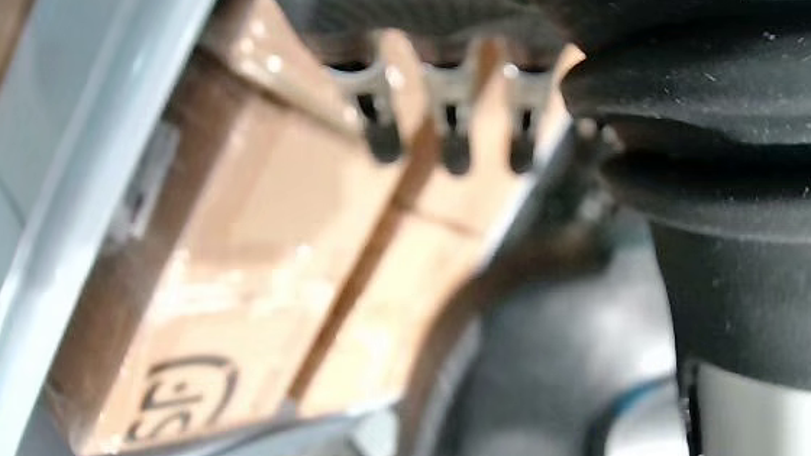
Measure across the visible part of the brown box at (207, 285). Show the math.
Real size ~ 26.1 cm
Edges: (119, 451), (299, 114)
Apparent size = sqrt((299 - 119)**2 + (451 - 114)**2) = 382 px
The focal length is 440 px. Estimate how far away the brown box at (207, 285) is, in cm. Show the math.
Depth = focal length * real size / apparent size = 440 * 26.1 / 382 = 30.1 cm
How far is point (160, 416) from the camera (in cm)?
31.3
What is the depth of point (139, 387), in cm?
29.6
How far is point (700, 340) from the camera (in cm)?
7.7
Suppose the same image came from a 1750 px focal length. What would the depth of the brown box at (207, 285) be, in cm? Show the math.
Depth = focal length * real size / apparent size = 1750 * 26.1 / 382 = 119.6 cm
